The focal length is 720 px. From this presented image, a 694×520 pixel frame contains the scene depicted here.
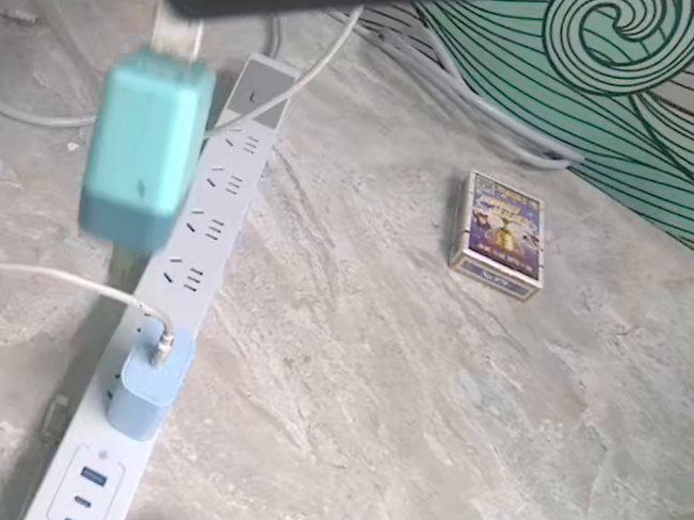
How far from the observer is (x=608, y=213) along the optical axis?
2.263 feet

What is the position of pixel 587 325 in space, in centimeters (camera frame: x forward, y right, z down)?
(59.5, 16.0, 4.3)

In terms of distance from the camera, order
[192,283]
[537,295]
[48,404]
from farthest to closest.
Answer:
1. [537,295]
2. [192,283]
3. [48,404]

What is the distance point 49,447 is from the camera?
1.154ft

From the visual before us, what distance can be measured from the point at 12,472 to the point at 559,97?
59.7cm

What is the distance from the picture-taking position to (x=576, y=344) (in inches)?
22.78

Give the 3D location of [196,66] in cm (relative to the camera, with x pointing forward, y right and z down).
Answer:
(18.1, -3.9, -4.7)

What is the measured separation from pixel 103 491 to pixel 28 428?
0.210ft

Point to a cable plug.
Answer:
(179,36)

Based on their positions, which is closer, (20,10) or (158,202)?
(158,202)

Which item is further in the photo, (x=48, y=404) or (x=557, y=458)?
(x=557, y=458)

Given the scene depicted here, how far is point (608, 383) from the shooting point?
57.1 centimetres

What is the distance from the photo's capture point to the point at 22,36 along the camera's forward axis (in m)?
0.517

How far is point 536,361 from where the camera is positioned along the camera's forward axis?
55.2cm

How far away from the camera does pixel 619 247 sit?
667 millimetres

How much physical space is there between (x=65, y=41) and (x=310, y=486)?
0.365m

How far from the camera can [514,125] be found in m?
0.646

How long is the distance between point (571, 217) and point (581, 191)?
3.9cm
